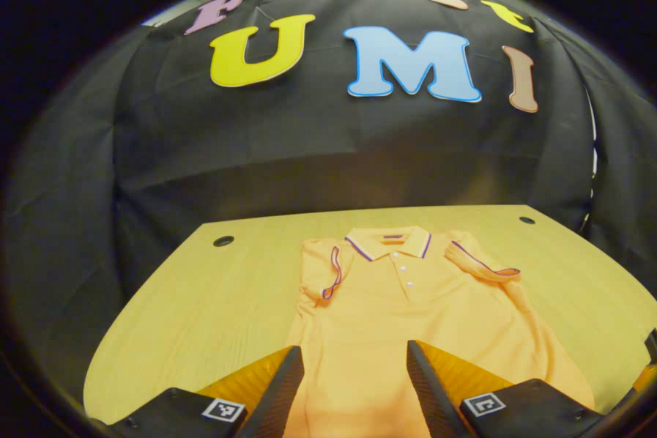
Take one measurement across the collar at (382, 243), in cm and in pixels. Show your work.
True size ≈ 16.3 cm
Edges: (352, 244), (429, 242)
Apparent size = √((429 − 352)² + (244 − 242)²) = 77 px
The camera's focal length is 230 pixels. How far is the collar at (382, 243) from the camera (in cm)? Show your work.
Depth = focal length × true size / apparent size = 230 × 16.3 / 77 = 48.7 cm
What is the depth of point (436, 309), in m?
0.306
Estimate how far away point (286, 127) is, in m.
0.546
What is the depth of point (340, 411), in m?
0.179
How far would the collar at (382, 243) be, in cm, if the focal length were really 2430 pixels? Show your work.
Depth = focal length × true size / apparent size = 2430 × 16.3 / 77 = 514.4 cm
